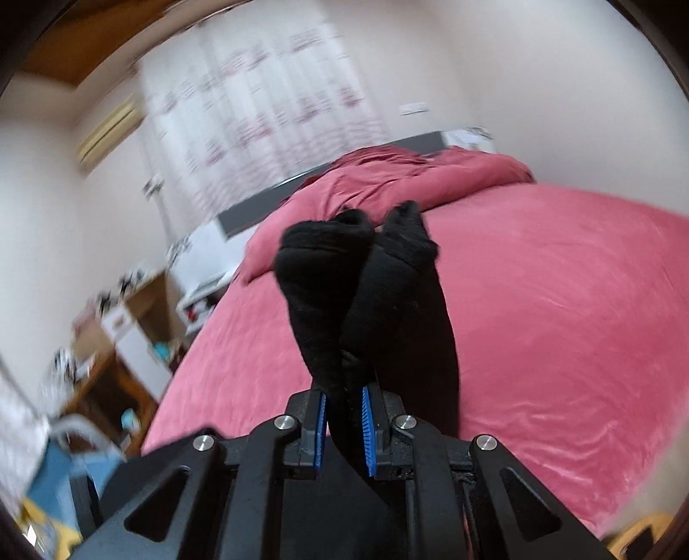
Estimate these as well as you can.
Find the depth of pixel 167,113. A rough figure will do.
1.4 m.

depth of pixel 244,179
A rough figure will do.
1.8 m.

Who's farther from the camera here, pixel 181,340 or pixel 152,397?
Pixel 181,340.

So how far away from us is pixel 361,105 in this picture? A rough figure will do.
1.7 m.

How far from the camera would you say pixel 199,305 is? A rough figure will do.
1.8 m.

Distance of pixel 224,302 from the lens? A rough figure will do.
1.1 m.

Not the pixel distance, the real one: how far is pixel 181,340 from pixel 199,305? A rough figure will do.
0.4 m.

